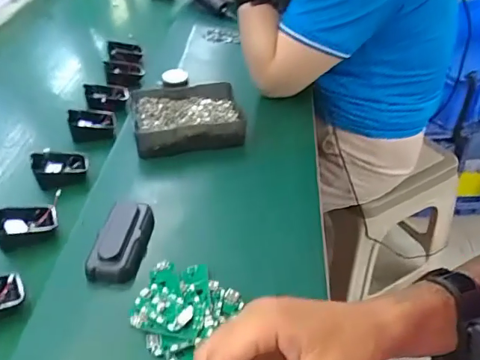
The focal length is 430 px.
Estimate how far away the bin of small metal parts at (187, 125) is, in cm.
64.8
